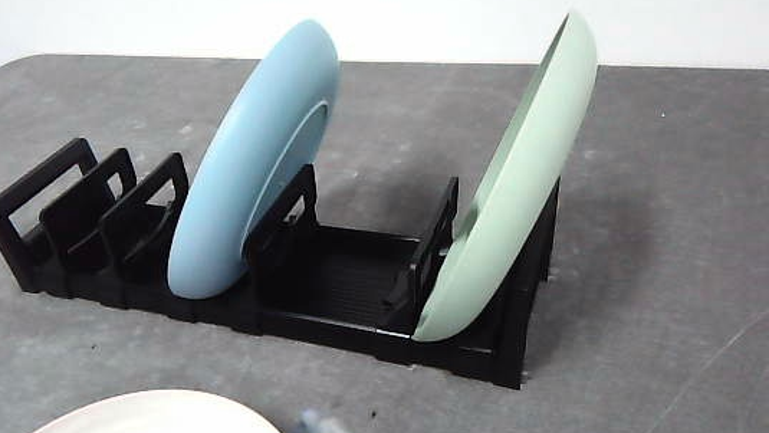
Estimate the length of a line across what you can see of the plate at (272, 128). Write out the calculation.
Actual size ≈ 18.0 cm
Edge pixels: (173, 293), (329, 40)
Size in the image = √((329 - 173)² + (293 - 40)²) = 297 px
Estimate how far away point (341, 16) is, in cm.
79.2
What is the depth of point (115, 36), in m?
0.940
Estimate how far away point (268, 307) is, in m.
0.450
